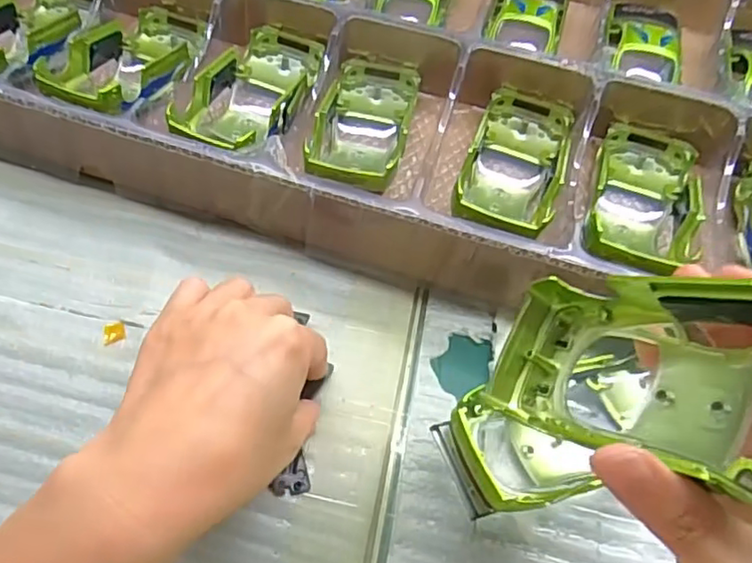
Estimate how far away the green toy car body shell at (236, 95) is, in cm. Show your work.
Edge pixels: (302, 37), (204, 142)
Actual span: about 9.0 cm
Apparent span = sqrt((302 - 204)^2 + (142 - 37)^2) = 144 px
Focal length: about 610 px
Depth = focal length * actual span / apparent span = 610 * 9.0 / 144 = 38.1 cm
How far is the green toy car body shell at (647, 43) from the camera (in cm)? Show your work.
Edge pixels: (643, 7), (643, 80)
Actual span: about 4.9 cm
Apparent span = 80 - 7 = 73 px
Depth = focal length * actual span / apparent span = 610 * 4.9 / 73 = 40.9 cm
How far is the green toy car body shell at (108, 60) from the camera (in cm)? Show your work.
Edge pixels: (53, 97), (191, 18)
Actual span: about 10.3 cm
Apparent span = sqrt((191 - 53)^2 + (97 - 18)^2) = 159 px
Depth = focal length * actual span / apparent span = 610 * 10.3 / 159 = 39.5 cm
